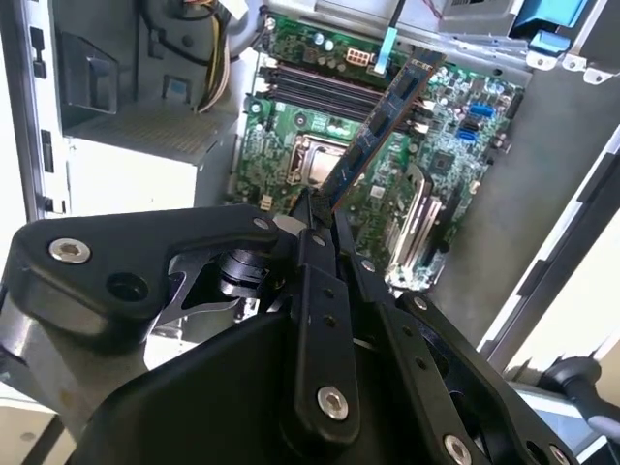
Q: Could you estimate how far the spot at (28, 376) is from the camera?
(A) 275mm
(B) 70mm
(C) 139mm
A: (B) 70mm
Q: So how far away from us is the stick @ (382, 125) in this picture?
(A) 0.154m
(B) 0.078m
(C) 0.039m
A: (A) 0.154m
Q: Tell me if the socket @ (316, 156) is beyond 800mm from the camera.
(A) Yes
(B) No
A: (B) No
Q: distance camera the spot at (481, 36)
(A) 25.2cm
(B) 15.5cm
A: (A) 25.2cm
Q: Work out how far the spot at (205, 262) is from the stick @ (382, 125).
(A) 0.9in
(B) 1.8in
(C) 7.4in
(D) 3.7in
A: (D) 3.7in
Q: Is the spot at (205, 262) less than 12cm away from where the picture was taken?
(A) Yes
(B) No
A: (A) Yes
